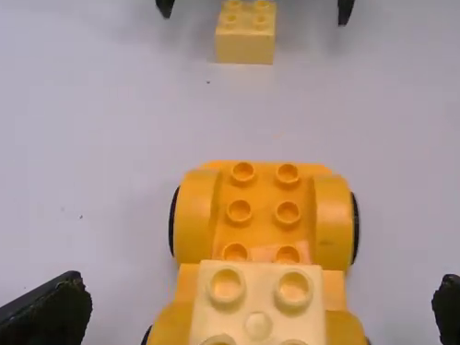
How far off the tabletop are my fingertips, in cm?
About 3.4 cm.
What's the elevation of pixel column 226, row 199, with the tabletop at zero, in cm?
About 2.3 cm.
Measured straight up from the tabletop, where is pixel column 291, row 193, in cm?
About 2.2 cm.
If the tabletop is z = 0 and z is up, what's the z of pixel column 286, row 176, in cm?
About 2.2 cm.
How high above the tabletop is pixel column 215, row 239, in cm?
About 2.3 cm.
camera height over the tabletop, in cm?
About 13.0 cm.
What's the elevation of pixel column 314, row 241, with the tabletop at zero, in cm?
About 2.6 cm.
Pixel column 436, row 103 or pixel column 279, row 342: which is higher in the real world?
Pixel column 279, row 342.
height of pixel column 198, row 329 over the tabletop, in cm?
About 4.0 cm.
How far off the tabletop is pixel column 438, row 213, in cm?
About 0.0 cm.
